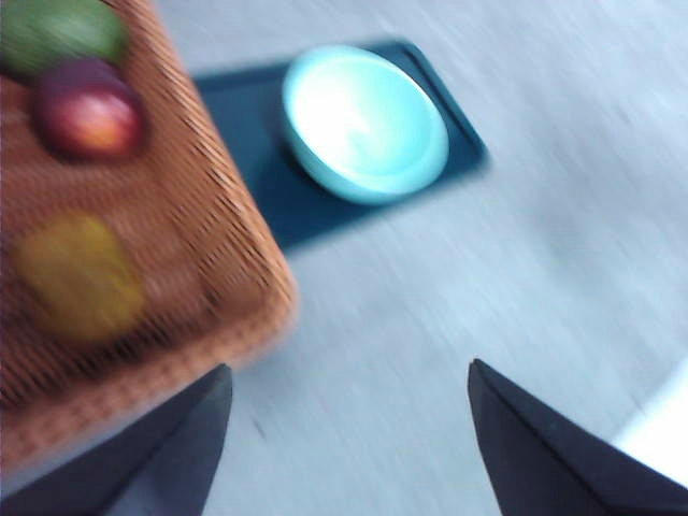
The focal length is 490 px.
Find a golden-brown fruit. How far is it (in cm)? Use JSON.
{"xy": [74, 277], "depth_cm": 24.4}
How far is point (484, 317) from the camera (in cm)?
39.3
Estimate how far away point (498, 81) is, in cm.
52.6
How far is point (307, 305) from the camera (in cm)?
34.2
